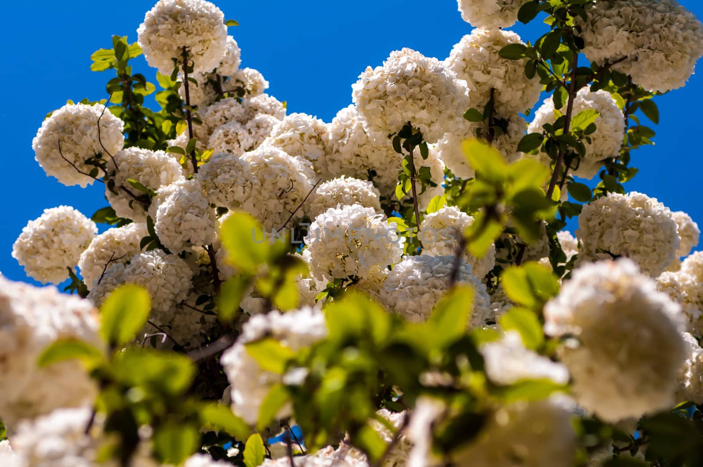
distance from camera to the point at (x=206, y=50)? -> 98.9 centimeters
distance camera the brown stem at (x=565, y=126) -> 89.3 centimeters
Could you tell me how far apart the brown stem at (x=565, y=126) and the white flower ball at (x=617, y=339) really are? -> 48.8 centimeters
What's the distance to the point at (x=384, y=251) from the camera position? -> 76.8 centimeters
